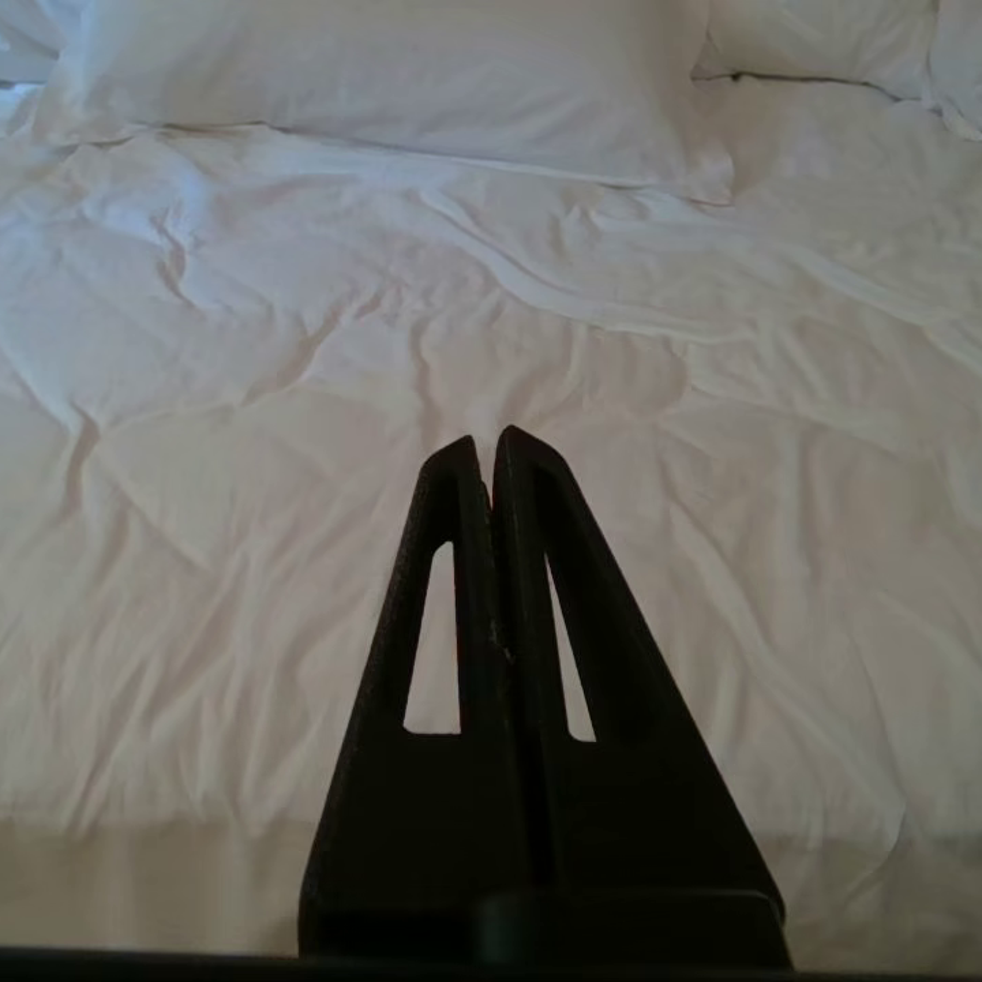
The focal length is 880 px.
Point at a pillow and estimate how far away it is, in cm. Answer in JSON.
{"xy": [525, 83], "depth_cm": 92.8}
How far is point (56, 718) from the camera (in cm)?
48.1
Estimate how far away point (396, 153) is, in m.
0.973
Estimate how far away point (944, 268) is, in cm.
77.2
